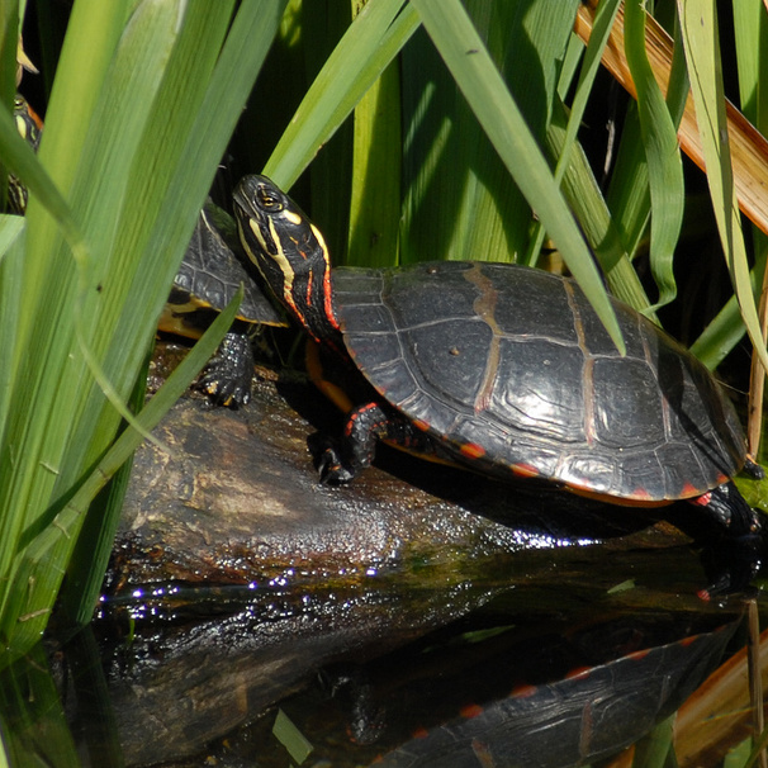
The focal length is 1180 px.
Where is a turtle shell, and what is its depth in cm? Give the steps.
Location: (537, 380)
Edge pixels: (336, 297), (743, 460)
Span in the image = √((743 − 336)² + (460 − 297)²) = 438 px
Real span ≈ 13.0 cm
Distance = focal length × real span / span in the image = 1180 × 13.0 / 438 = 35.0 cm
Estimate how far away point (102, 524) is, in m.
0.279
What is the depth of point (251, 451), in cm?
34.2
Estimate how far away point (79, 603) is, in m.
0.292
